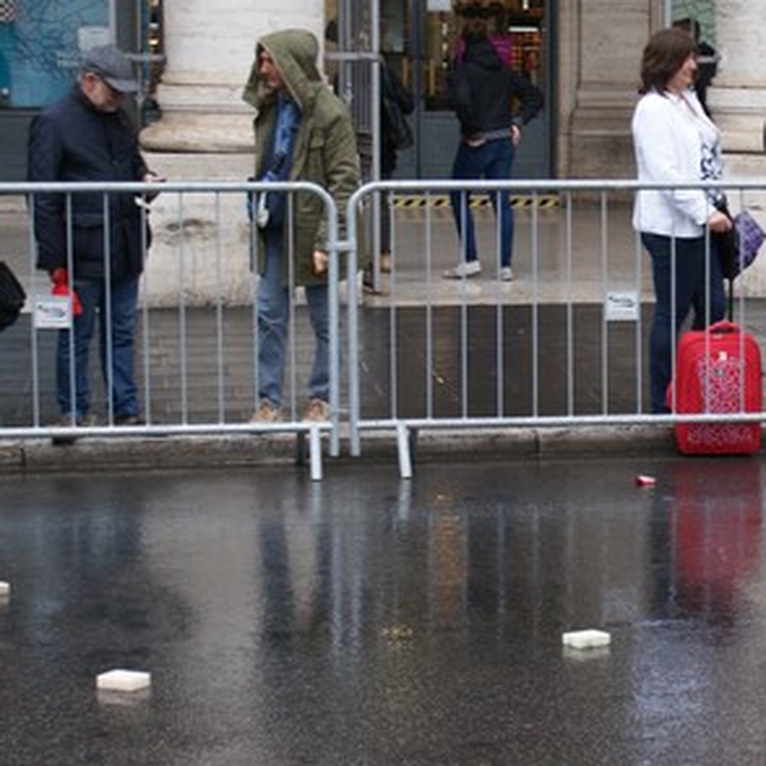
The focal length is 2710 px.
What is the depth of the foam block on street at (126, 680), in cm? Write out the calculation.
Edge pixels: (96, 679), (151, 682)
Actual span ≈ 15.9 cm
Span in the image = √((151 − 96)² + (682 − 679)²) = 55 px
Depth = focal length × actual span ÷ span in the image = 2710 × 15.9 ÷ 55 = 783.4 cm
